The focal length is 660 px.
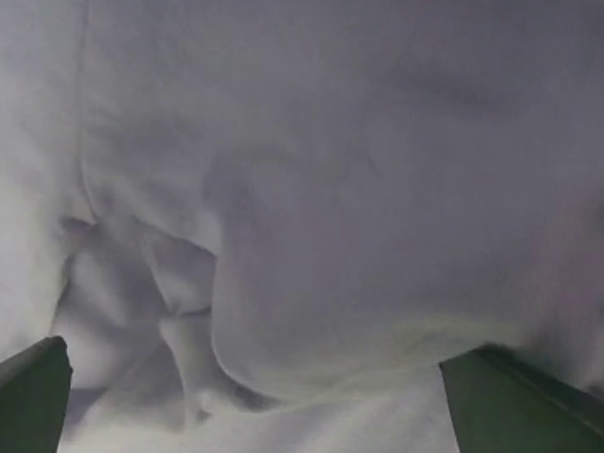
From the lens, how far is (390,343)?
13.8 cm

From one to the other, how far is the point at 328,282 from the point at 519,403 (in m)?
0.046

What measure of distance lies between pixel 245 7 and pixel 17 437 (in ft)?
0.290

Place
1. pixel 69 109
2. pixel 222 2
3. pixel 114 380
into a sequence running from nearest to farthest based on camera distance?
pixel 222 2, pixel 69 109, pixel 114 380

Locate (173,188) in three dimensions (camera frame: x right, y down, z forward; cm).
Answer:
(-2.8, -0.8, 14.3)

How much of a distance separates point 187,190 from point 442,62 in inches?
2.29

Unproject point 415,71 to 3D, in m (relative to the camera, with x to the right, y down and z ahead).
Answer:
(0.021, -0.029, 0.127)

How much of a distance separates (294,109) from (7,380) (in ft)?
0.236

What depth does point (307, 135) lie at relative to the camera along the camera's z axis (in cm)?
12.8

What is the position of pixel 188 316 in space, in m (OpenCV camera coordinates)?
(-0.027, 0.021, 0.153)

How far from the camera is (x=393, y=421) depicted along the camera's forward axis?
0.529 feet

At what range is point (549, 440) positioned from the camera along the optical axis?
9.6 cm

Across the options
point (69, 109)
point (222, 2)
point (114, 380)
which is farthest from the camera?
point (114, 380)

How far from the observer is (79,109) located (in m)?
0.143

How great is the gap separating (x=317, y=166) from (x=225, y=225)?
25mm

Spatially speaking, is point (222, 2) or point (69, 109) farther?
point (69, 109)

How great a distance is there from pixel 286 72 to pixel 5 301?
0.359 feet

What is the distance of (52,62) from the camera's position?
14.2 cm

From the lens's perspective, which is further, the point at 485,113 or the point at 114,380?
the point at 114,380

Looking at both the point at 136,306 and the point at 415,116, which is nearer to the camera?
the point at 415,116

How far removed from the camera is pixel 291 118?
12.7 cm

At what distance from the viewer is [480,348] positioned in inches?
5.13

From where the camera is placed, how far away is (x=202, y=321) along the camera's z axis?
0.500ft
